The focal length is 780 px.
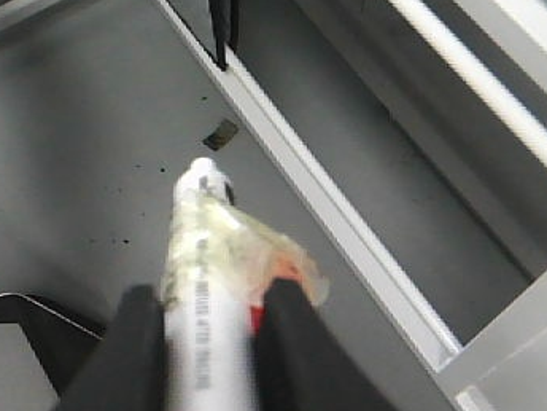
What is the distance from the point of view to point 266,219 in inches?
44.25

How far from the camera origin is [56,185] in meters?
1.148

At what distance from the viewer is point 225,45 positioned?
66.1 centimetres

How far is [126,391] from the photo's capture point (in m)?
0.085

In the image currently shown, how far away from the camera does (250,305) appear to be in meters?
0.114

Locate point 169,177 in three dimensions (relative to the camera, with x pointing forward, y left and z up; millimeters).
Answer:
(1159, 156, 41)

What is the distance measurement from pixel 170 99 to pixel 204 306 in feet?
3.676

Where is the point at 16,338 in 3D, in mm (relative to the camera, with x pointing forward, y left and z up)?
(884, 291, -150)

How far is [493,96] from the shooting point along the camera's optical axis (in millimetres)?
330

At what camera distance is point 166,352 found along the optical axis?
0.099 meters

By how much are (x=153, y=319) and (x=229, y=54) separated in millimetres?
589

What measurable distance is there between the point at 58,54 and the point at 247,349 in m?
1.202

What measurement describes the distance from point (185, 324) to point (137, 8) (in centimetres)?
122.3

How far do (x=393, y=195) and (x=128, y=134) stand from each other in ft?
1.360

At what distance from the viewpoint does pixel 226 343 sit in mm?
102

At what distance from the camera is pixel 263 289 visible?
0.121 meters

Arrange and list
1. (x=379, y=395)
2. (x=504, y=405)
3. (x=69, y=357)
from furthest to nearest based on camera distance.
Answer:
(x=69, y=357) > (x=504, y=405) > (x=379, y=395)

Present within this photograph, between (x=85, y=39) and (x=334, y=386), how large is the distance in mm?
1228

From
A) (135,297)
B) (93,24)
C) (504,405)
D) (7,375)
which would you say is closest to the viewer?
(135,297)

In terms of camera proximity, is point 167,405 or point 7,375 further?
point 7,375

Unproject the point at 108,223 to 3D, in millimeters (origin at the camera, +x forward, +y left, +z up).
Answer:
(1128, 240, -27)

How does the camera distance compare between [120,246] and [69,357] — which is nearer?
[69,357]

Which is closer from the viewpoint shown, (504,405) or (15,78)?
(504,405)
